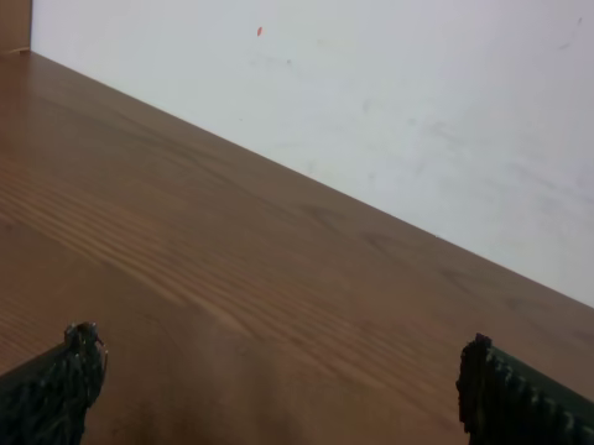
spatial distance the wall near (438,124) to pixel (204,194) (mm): 328
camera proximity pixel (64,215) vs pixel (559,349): pixel (64,215)
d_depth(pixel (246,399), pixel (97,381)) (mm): 175
